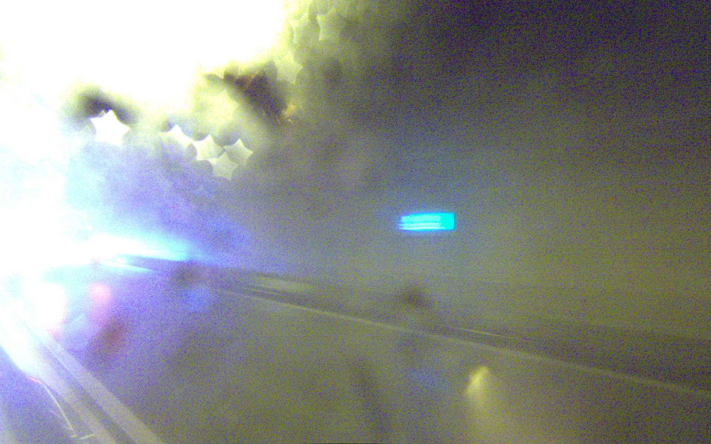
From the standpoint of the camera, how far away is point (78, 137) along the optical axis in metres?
14.9

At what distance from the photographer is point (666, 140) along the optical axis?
4611 mm

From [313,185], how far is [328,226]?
1.05 metres

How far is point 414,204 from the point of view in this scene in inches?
279

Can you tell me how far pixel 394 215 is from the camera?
7377 millimetres

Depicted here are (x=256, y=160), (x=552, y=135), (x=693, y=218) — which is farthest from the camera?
(x=256, y=160)

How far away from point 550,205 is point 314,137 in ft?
17.3

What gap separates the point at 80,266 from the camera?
8.51 meters

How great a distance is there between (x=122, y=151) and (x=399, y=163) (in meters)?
14.3

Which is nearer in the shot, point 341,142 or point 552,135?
point 552,135

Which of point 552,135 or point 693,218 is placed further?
point 552,135

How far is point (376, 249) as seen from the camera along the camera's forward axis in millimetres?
7592

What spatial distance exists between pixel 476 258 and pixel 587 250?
159cm

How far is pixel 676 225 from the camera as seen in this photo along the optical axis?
454 centimetres

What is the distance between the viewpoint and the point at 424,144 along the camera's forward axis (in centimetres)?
684

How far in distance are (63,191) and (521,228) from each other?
32.7 m

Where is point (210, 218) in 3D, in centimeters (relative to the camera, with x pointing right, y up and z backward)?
(-472, 6, -1249)

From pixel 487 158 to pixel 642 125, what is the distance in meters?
2.00

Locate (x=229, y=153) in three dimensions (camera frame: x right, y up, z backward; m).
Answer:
(-3.64, 1.99, -11.17)

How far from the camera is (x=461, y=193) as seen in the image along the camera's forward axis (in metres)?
6.43

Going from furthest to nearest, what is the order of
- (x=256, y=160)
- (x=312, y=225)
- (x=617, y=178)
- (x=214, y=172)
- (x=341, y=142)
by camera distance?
(x=214, y=172)
(x=256, y=160)
(x=312, y=225)
(x=341, y=142)
(x=617, y=178)

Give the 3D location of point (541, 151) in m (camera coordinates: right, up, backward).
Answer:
(2.91, 1.02, -5.60)

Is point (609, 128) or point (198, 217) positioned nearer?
point (609, 128)
